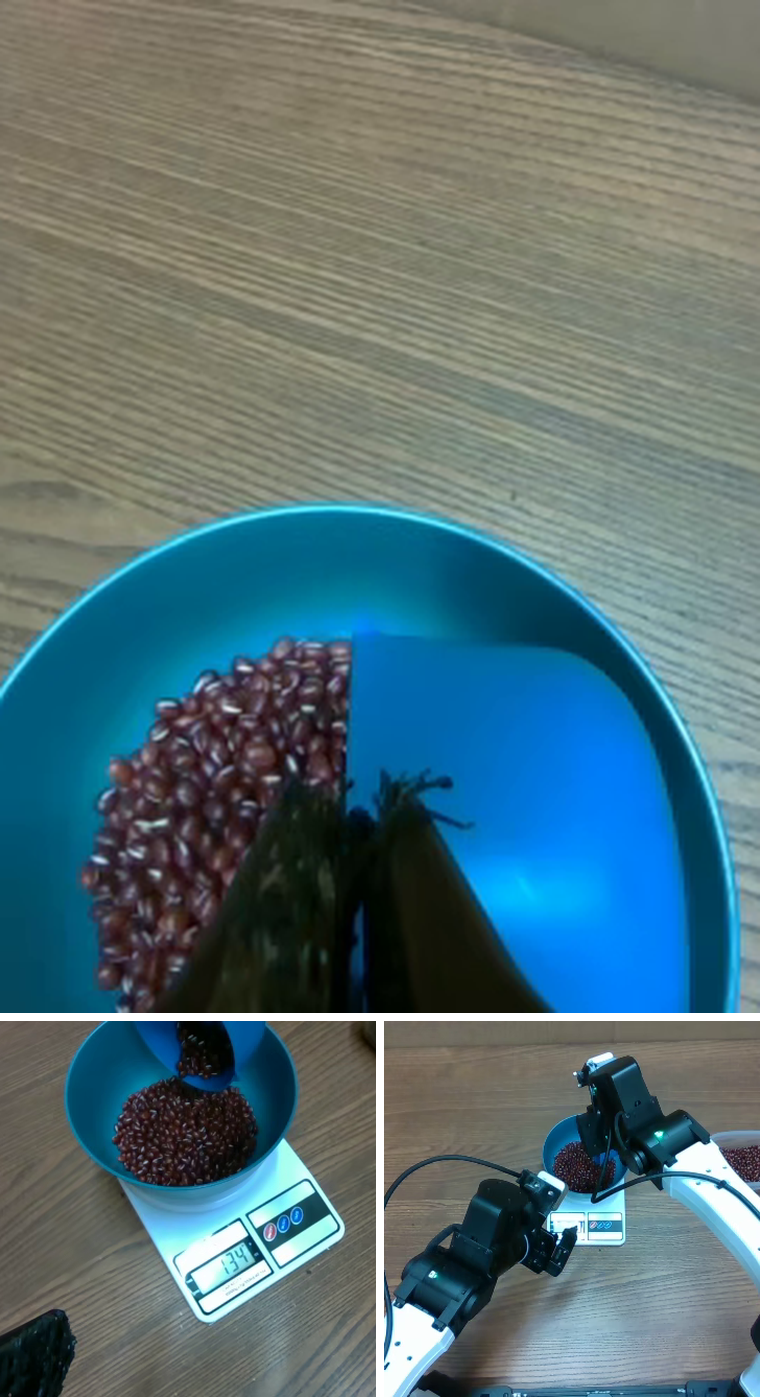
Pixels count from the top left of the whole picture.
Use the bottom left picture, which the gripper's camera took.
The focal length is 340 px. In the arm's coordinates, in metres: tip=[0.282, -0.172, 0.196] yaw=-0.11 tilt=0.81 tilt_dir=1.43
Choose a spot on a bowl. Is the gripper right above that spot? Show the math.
Bowl: pixel (95, 1120)
Where the gripper would land: (228, 1334)
Error right in the picture ~ -0.108 m
Error up in the picture ~ 0.157 m
Picture right, in the arm's axes = (cos(yaw), sin(yaw)) = (cos(-0.11), sin(-0.11)) = (0.994, -0.110)
Picture up, in the arm's axes = (-sin(yaw), cos(yaw)) = (0.110, 0.994)
Move = error right * picture right + error up * picture up = -0.108 * (0.994, -0.110) + 0.157 * (0.110, 0.994) = (-0.090, 0.168) m
New position = tip + move = (0.282, -0.172) + (-0.090, 0.168) = (0.192, -0.004) m
Distance to move = sqrt((-0.090)**2 + 0.168**2) = 0.191 m
Lined up (within 0.02 m)? 0.191 >= 0.02, so no
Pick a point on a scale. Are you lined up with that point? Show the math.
Scale: pixel (164, 1219)
Where the gripper would land: (228, 1334)
Error right in the picture ~ -0.058 m
Error up in the picture ~ 0.093 m
Picture right, in the arm's axes = (cos(yaw), sin(yaw)) = (cos(-0.11), sin(-0.11)) = (0.994, -0.110)
Picture up, in the arm's axes = (-sin(yaw), cos(yaw)) = (0.110, 0.994)
Move = error right * picture right + error up * picture up = -0.058 * (0.994, -0.110) + 0.093 * (0.110, 0.994) = (-0.047, 0.099) m
New position = tip + move = (0.282, -0.172) + (-0.047, 0.099) = (0.235, -0.073) m
Distance to move = sqrt((-0.047)**2 + 0.099**2) = 0.110 m
Lined up (within 0.02 m)? 0.110 >= 0.02, so no
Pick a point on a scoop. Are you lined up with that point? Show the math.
Scoop: pixel (249, 1042)
Where the gripper would land: (228, 1334)
Error right in the picture ~ 0.010 m
Error up in the picture ~ 0.192 m
Picture right, in the arm's axes = (cos(yaw), sin(yaw)) = (cos(-0.11), sin(-0.11)) = (0.994, -0.110)
Picture up, in the arm's axes = (-sin(yaw), cos(yaw)) = (0.110, 0.994)
Move = error right * picture right + error up * picture up = 0.010 * (0.994, -0.110) + 0.192 * (0.110, 0.994) = (0.031, 0.190) m
New position = tip + move = (0.282, -0.172) + (0.031, 0.190) = (0.313, 0.018) m
Distance to move = sqrt(0.031**2 + 0.190**2) = 0.193 m
Lined up (within 0.02 m)? 0.193 >= 0.02, so no
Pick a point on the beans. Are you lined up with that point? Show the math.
Beans: pixel (185, 1131)
Where the gripper would land: (228, 1334)
Error right in the picture ~ -0.038 m
Error up in the picture ~ 0.157 m
Picture right, in the arm's axes = (cos(yaw), sin(yaw)) = (cos(-0.11), sin(-0.11)) = (0.994, -0.110)
Picture up, in the arm's axes = (-sin(yaw), cos(yaw)) = (0.110, 0.994)
Move = error right * picture right + error up * picture up = -0.038 * (0.994, -0.110) + 0.157 * (0.110, 0.994) = (-0.021, 0.160) m
New position = tip + move = (0.282, -0.172) + (-0.021, 0.160) = (0.261, -0.012) m
Distance to move = sqrt((-0.021)**2 + 0.160**2) = 0.161 m
Lined up (within 0.02 m)? 0.161 >= 0.02, so no
